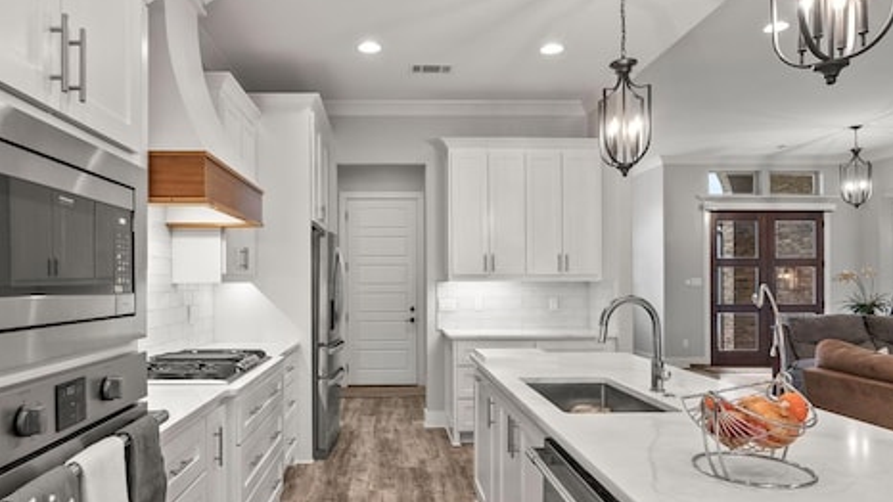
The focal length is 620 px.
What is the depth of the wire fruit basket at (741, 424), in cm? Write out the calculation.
Edges: (683, 408), (815, 408)
True size ≈ 24.9 cm
Size in the image = 815 - 683 = 132 px
Distance from the camera = focal length × true size / size in the image = 620 × 24.9 / 132 = 117.0 cm
